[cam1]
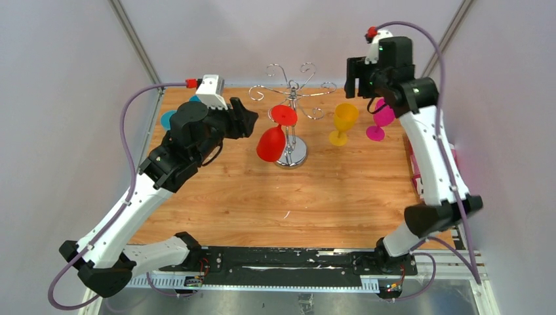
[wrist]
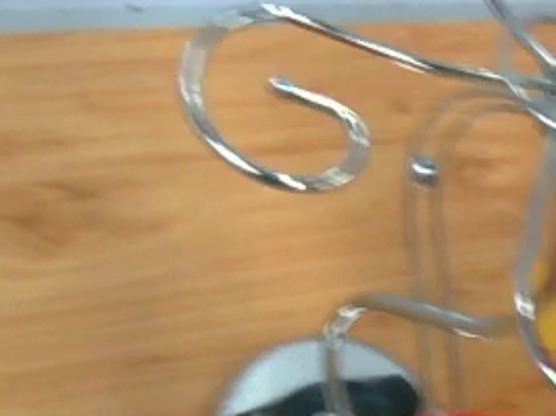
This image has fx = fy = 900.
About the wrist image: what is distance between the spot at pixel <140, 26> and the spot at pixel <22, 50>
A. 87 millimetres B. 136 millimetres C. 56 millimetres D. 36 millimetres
A
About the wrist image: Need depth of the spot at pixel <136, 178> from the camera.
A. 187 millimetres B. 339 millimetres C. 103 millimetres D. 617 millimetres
D
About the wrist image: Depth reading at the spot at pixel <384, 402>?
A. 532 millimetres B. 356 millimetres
A
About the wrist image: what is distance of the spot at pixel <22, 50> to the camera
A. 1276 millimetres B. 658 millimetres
B
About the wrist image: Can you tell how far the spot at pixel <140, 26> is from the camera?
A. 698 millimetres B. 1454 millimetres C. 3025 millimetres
A
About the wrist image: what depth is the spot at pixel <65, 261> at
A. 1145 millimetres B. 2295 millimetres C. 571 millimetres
C
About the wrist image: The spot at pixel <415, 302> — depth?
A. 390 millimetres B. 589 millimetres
B
